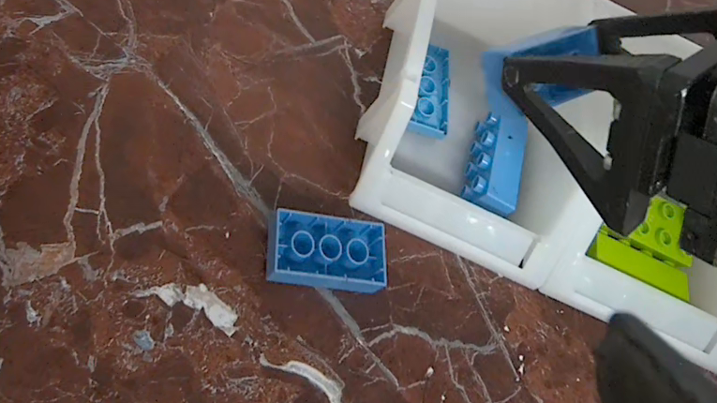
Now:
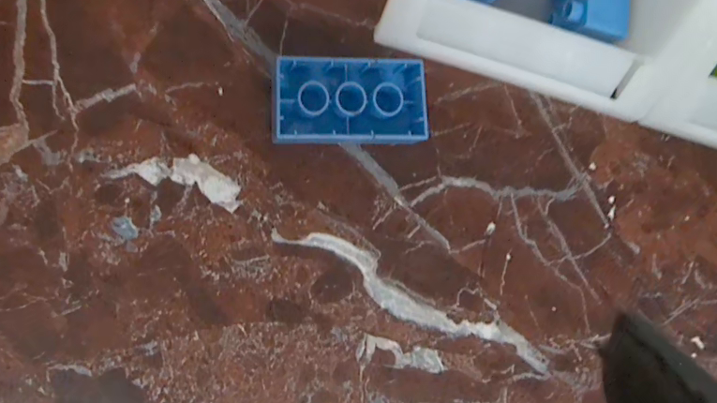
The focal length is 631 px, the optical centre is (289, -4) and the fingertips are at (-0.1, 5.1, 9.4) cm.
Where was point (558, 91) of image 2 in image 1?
[481, 258]
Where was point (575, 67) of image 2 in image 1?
[493, 240]
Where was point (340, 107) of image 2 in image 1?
[322, 254]
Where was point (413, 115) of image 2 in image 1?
[375, 267]
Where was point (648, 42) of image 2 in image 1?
[542, 224]
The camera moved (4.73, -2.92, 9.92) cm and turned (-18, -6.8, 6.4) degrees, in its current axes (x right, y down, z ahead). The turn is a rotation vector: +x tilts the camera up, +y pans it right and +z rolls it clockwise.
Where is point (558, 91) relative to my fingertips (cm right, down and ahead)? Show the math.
Same point in image 1: (481, 258)
Lens distortion: small, but non-square pixels can throw off triangulation
Estimated depth ≈ 26.8 cm
Right of the camera ≈ 11.4 cm
Down from the camera ≈ 3.8 cm
From the fingertips = (right, down, depth) - fingertips = (11.4, 3.8, 26.8) - (-0.1, 5.1, 9.4) = (11.5, -1.3, 17.4) cm
Between the fingers? no
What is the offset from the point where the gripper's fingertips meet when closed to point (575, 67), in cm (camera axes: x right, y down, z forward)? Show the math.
Same point in image 1: (493, 240)
Lens distortion: small, but non-square pixels can throw off triangulation
Estimated depth ≈ 26.3 cm
Right of the camera ≈ 11.9 cm
Down from the camera ≈ 2.8 cm
From the fingertips = (right, down, depth) - fingertips = (11.9, 2.8, 26.3) - (-0.1, 5.1, 9.4) = (12.0, -2.3, 16.9) cm
Between the fingers? no
